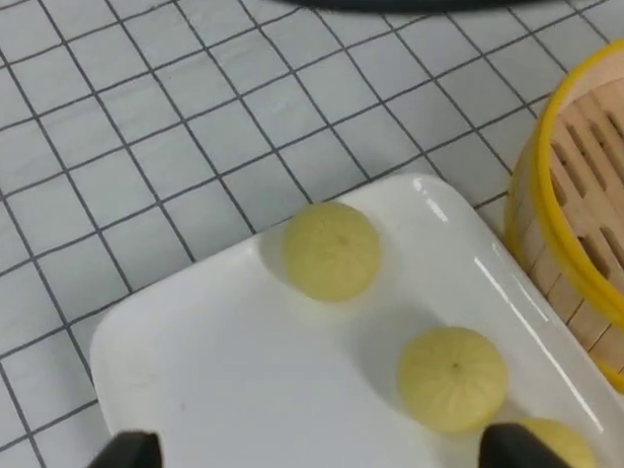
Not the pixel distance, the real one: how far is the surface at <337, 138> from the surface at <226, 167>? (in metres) around 0.076 metres
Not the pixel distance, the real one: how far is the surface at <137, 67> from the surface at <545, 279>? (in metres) around 0.307 metres
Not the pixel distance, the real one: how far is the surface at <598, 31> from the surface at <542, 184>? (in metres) around 0.213 metres
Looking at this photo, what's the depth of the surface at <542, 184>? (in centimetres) around 50.2 centimetres
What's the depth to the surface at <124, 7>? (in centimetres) around 65.9 centimetres
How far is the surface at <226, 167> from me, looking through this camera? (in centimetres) around 58.5 centimetres
